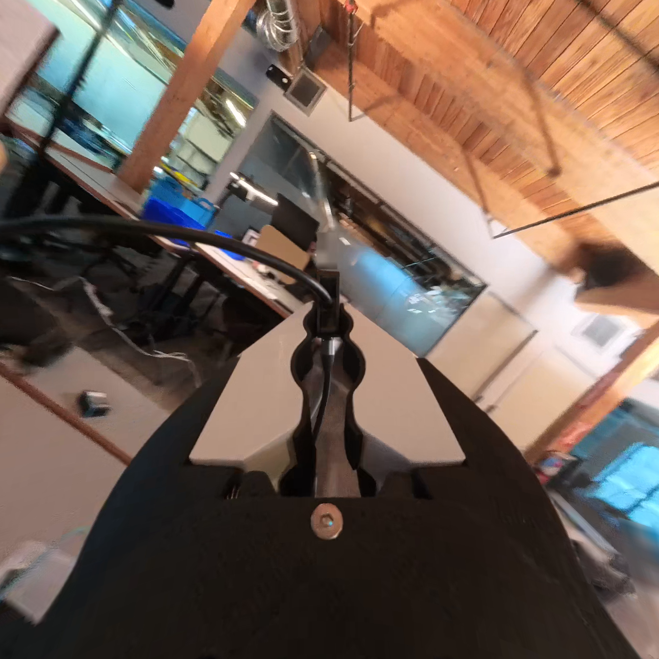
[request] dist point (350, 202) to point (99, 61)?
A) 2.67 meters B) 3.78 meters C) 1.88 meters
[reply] B)
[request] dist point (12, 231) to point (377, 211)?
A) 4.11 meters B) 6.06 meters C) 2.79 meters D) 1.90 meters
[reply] A)
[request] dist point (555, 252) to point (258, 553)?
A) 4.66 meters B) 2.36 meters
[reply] A)
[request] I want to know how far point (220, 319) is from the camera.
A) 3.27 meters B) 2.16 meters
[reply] A)
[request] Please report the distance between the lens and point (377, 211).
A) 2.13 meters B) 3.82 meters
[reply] B)
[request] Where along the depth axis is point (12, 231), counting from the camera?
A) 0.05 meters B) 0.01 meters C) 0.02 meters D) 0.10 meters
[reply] D)
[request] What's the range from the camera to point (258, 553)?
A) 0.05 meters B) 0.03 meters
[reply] A)
